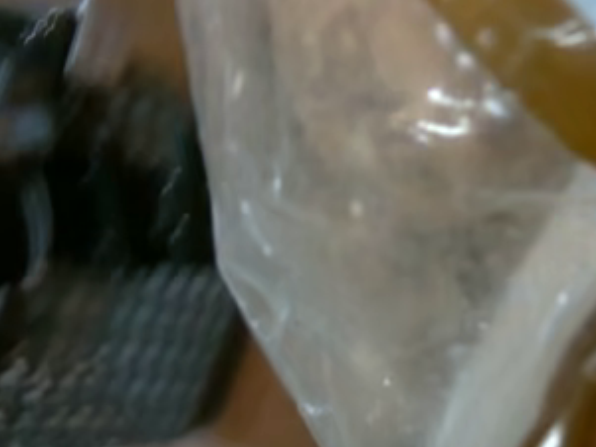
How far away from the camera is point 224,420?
2.369 feet

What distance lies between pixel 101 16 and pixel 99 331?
1.087 feet

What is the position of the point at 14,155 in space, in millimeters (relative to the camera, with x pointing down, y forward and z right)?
(-29, 305, -119)

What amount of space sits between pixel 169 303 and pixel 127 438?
138 millimetres

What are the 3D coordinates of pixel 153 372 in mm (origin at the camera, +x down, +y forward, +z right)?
(143, 643, -134)

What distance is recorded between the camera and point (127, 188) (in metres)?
0.313

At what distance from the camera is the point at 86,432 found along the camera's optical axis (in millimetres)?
611

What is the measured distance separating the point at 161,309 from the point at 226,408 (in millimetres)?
165

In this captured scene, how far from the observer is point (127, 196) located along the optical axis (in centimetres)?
31.3

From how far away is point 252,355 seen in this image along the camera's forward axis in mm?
716

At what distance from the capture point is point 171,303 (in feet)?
2.076

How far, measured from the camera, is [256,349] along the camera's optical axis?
0.716 metres

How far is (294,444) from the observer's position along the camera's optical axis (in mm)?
632

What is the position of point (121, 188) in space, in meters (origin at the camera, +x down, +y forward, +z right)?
(-0.015, 0.312, -0.078)

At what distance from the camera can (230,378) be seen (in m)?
0.733
